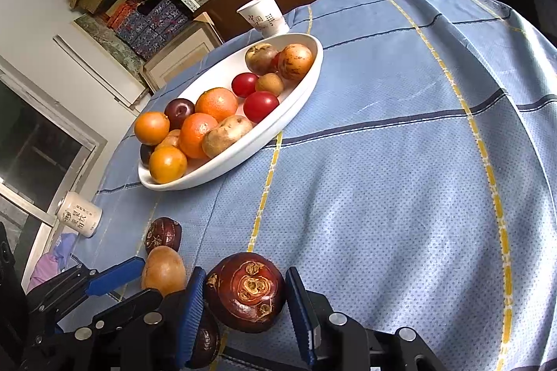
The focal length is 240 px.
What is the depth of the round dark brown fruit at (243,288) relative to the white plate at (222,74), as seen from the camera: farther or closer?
Closer.

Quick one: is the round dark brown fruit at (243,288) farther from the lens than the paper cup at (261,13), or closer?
Closer.

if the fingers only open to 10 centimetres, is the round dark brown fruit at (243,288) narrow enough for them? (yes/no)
Yes.

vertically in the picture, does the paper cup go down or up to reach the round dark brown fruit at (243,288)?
Down.

